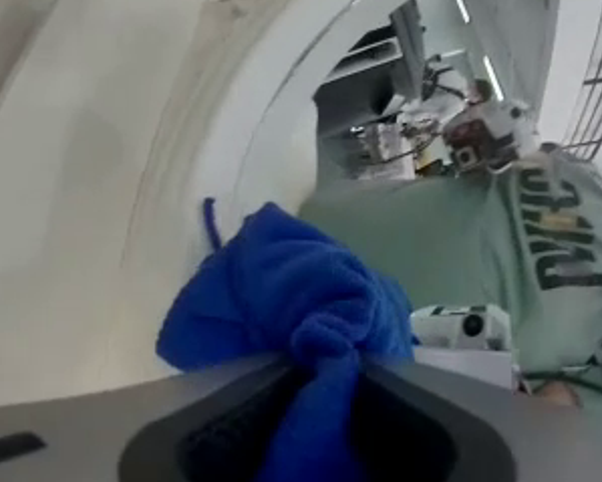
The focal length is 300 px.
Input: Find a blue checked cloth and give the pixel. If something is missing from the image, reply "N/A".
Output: N/A
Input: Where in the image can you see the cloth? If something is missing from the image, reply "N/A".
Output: [290, 325]
